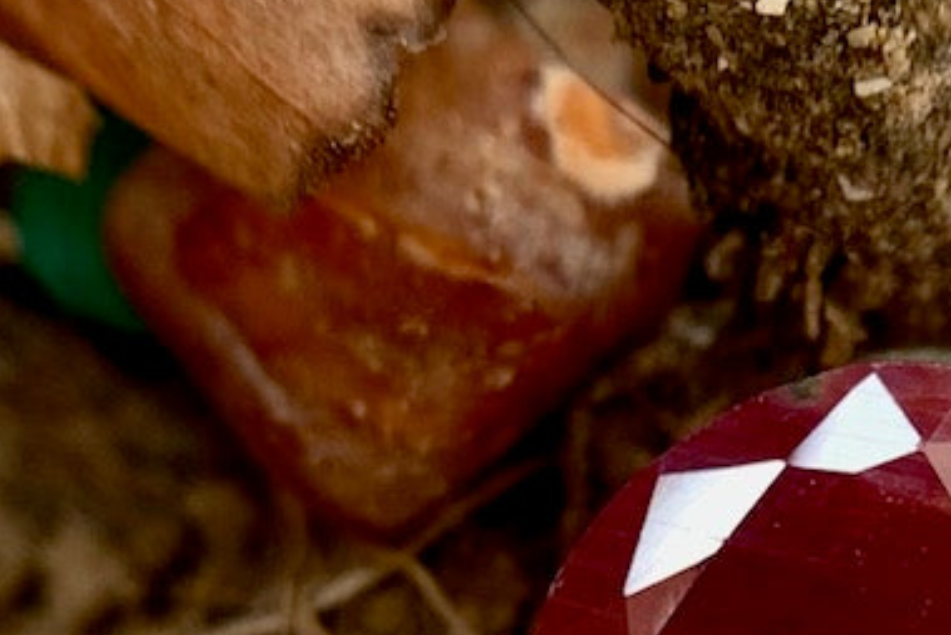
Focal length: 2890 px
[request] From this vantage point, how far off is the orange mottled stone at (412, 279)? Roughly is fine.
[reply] That's 3 inches.
